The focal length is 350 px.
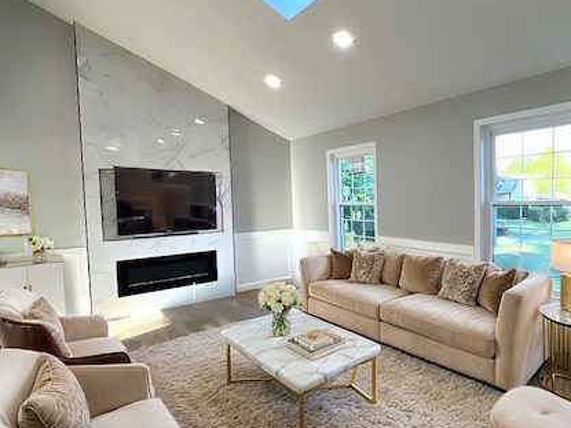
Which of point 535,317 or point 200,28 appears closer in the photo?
point 535,317

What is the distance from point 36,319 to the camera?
90.2 inches

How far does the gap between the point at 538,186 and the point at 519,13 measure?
1.48m

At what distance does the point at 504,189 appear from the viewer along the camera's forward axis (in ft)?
10.5

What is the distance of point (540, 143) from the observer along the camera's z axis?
290 centimetres

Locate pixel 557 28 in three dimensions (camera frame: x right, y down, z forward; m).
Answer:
(2.00, -1.36, 2.31)

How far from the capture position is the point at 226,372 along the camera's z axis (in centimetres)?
302

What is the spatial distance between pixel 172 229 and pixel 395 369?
3.48 m

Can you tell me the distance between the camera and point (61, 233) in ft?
15.2

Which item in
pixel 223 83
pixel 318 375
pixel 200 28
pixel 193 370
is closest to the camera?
pixel 318 375

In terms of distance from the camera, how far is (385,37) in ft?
9.90

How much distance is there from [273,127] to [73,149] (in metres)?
2.68

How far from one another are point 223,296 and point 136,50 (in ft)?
11.6

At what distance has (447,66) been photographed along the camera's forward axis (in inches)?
123

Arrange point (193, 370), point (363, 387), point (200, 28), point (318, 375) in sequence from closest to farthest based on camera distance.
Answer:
point (318, 375) → point (363, 387) → point (193, 370) → point (200, 28)

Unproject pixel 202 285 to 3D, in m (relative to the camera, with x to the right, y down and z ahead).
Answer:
(-1.14, 1.04, 5.28)

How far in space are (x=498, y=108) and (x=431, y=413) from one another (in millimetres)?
2716

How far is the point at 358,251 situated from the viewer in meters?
4.15

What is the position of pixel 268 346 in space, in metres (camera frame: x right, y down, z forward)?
(-0.09, 0.95, 2.56)

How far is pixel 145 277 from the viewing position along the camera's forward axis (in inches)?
194

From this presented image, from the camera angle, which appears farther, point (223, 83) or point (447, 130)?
point (223, 83)

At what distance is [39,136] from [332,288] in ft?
12.6

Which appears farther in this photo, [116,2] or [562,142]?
[116,2]
